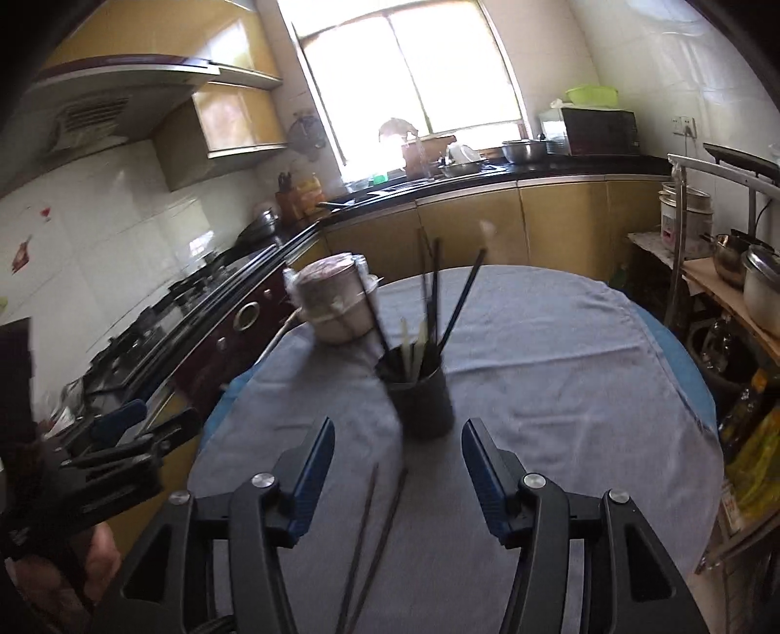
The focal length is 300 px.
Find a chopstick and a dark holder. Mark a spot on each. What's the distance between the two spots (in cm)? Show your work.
Chopstick: pixel (372, 483), depth ≈ 33.7 cm
Dark holder: pixel (423, 408), depth ≈ 33.3 cm
Gap across the image ≈ 11.4 cm
Depth gap = 33.7 − 33.3 = 0.4 cm
Distance = √(gap across the image² + depth gap²) = √(11.4² + 0.4²) = 11.4 cm
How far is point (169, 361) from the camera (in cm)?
48.3
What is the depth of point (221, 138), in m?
0.914
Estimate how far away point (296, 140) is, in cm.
142.9
